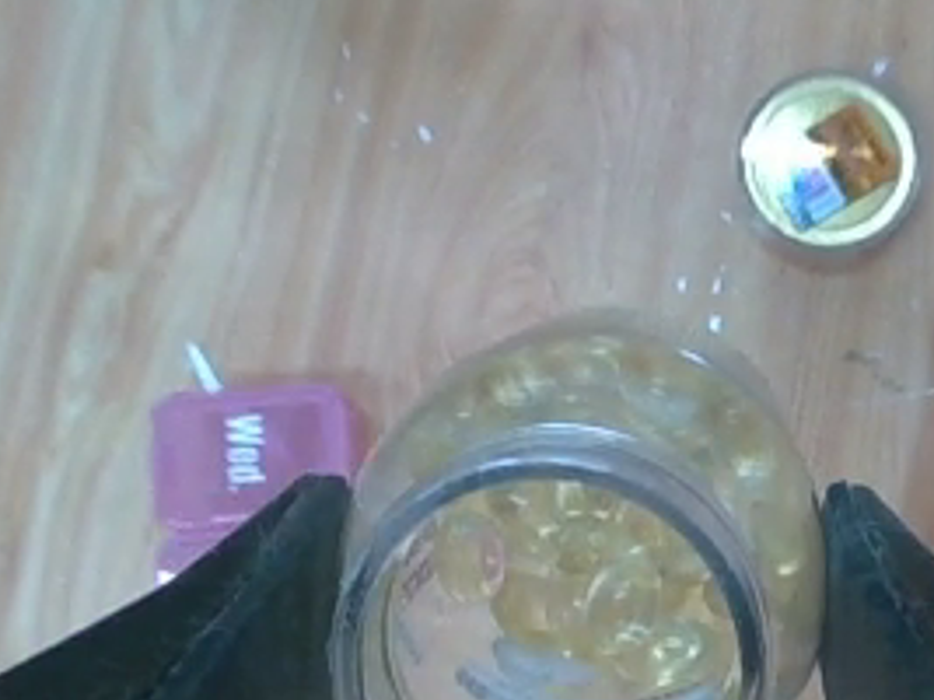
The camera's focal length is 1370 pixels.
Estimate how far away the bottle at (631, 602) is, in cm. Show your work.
Actual size ≈ 4.5 cm
Opposite edges: (345, 567), (817, 626)
Size in the image = √((817 − 345)² + (626 − 567)²) = 476 px
Depth = focal length × actual size / size in the image = 1370 × 4.5 / 476 = 13.0 cm
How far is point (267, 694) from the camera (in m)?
0.11
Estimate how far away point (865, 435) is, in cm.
29.9
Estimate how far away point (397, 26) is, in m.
0.31
